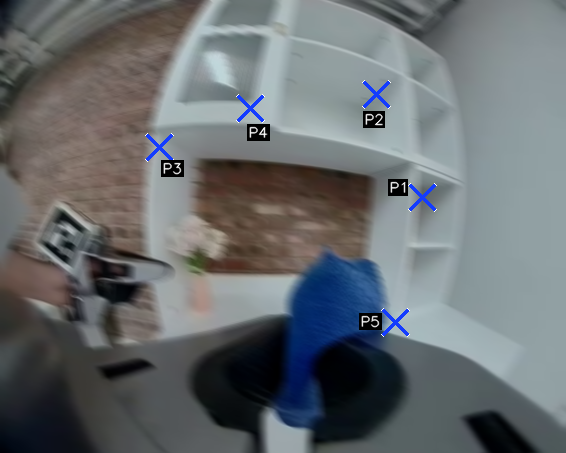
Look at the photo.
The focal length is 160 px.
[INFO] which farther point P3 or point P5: Point P5.
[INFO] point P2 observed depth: 49.5cm.
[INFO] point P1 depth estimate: 60.2cm.
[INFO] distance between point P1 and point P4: 76.8cm.
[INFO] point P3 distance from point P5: 83.8cm.
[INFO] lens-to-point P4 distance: 33.1cm.
